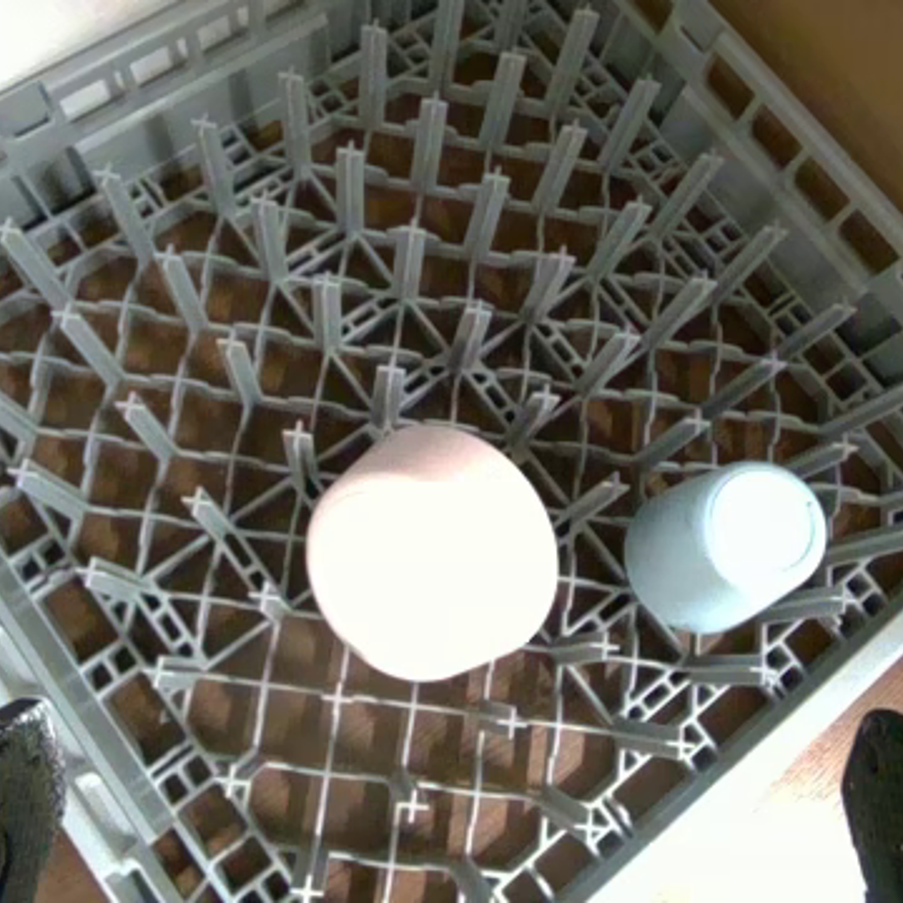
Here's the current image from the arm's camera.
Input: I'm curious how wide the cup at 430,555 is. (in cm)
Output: Something like 10.7 cm.
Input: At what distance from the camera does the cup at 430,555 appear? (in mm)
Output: 353 mm or so.
